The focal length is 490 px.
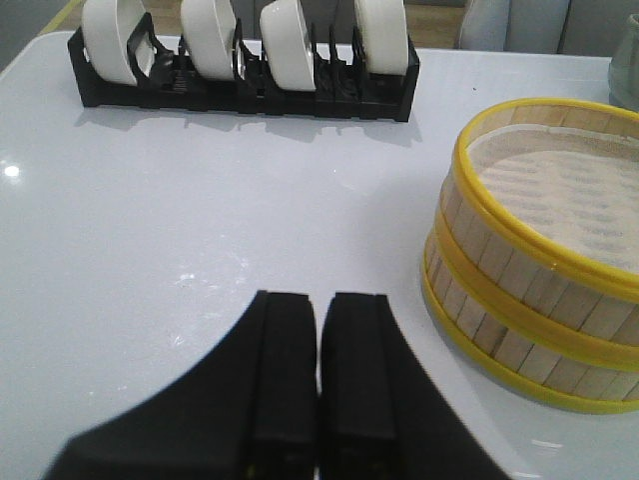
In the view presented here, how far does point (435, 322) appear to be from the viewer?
397 millimetres

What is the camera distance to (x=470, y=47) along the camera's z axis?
2.864 ft

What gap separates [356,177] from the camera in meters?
0.536

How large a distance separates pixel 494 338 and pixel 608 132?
0.219m

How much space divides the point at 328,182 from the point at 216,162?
12.6cm

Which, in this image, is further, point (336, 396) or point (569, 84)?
point (569, 84)

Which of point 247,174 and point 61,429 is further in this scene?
point 247,174

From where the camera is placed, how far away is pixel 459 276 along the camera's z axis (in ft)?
1.167

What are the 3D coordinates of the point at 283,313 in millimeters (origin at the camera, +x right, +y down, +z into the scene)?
(-8, 20, 101)

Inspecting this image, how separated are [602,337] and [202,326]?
0.274 metres

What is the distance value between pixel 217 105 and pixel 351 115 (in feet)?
0.553

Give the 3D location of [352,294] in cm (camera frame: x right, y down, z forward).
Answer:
(0.8, 1.8, 11.4)

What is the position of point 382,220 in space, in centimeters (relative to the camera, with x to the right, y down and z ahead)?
(6.2, 0.3, 48.6)

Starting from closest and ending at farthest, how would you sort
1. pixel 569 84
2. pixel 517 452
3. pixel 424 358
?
pixel 517 452 → pixel 424 358 → pixel 569 84

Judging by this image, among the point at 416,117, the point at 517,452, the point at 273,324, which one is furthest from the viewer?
the point at 416,117

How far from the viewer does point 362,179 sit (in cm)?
53.4

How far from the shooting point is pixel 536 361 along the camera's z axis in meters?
0.333

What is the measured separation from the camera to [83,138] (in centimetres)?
55.1

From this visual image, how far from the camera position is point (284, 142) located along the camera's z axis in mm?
576

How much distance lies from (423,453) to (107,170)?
51.0 cm

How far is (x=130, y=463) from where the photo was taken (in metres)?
0.058

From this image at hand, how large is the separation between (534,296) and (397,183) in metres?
0.248

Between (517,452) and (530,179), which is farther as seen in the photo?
(530,179)
